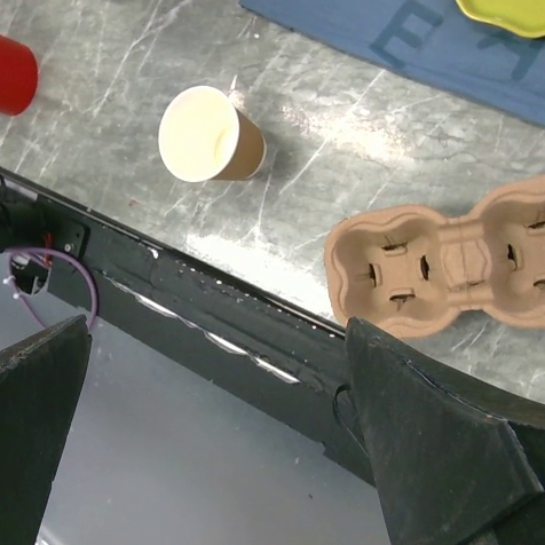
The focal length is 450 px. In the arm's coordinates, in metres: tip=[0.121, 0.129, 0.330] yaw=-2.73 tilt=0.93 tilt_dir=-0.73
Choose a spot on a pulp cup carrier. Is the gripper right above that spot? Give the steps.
Pulp cup carrier: pixel (463, 258)
Going straight down, the gripper lands at: (388, 277)
Offset right in the image ≈ 0.062 m
Offset up in the image ≈ 0.019 m
Image right, in the arm's axes = (cos(yaw), sin(yaw)) = (cos(-2.73), sin(-2.73)) = (-0.916, -0.400)
Image up, in the arm's axes = (-sin(yaw), cos(yaw)) = (0.400, -0.916)
Move = offset right * image right + offset up * image up = 0.062 * (-0.916, -0.400) + 0.019 * (0.400, -0.916) = (-0.049, -0.042) m
New position = tip + move = (0.121, 0.129) + (-0.049, -0.042) = (0.072, 0.087) m
Length of the move = sqrt((-0.049)^2 + (-0.042)^2) = 0.065 m
Lined up (within 0.02 m)? 0.065 >= 0.02, so no
